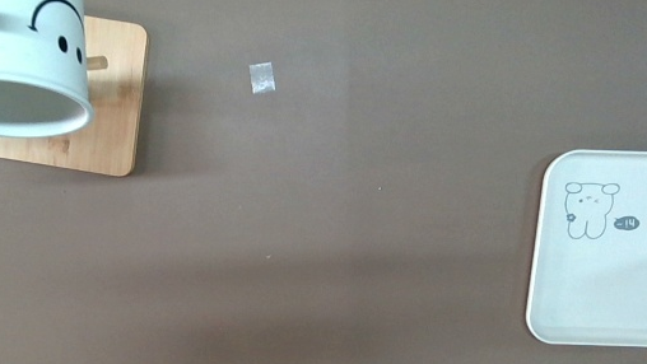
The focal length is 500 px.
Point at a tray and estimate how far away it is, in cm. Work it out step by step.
Position in the image: (594, 279)
Endpoints: (591, 344), (596, 151)
Size in pixels = √((596 - 591)² + (344 - 151)²) = 193 px
Real size ≈ 21.9 cm
Distance from the camera = focal length × real size / size in pixels = 500 × 21.9 / 193 = 56.7 cm
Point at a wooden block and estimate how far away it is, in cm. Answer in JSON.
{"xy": [103, 148], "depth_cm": 53.0}
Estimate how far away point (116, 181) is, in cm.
54.8
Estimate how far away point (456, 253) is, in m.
0.555
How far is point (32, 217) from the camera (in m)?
0.556
